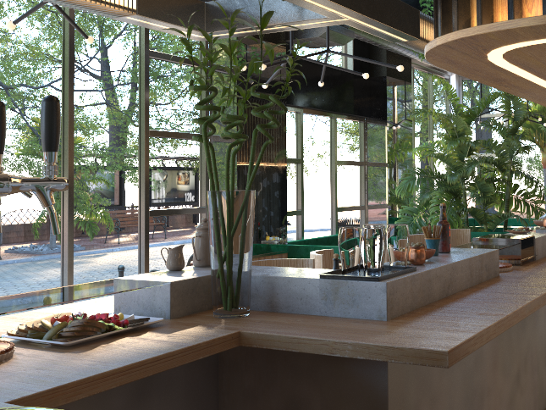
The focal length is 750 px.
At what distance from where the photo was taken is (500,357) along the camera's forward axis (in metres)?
4.28

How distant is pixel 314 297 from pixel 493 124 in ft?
29.3

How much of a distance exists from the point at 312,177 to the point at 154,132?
3.33 m

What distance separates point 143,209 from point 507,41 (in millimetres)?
5899

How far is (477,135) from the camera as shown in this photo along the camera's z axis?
15.2 metres

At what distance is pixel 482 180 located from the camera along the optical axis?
11.2 meters

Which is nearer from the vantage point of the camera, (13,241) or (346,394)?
(346,394)

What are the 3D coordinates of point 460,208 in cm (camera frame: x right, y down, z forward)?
(284, 6, 1118)

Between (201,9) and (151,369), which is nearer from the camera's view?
(151,369)

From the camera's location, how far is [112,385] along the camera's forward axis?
2.34 metres

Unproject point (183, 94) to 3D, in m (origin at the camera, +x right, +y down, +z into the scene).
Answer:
(-0.97, -1.21, 8.29)

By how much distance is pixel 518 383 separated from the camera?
4.60 metres

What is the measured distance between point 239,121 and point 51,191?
1.95m

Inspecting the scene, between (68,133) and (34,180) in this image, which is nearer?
(34,180)

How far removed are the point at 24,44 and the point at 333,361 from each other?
15.2ft

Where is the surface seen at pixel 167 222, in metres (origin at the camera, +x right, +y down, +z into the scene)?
(-1.10, 0.17, 8.10)

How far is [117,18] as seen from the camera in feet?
10.7

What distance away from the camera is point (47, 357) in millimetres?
2527

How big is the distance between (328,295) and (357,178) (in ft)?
28.8

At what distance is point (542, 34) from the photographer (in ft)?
6.94

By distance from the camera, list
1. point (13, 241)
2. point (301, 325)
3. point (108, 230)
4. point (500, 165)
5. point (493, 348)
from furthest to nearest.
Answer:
point (500, 165) > point (108, 230) > point (13, 241) > point (493, 348) > point (301, 325)

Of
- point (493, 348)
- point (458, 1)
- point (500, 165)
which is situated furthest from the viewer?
point (500, 165)

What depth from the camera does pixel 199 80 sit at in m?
3.27
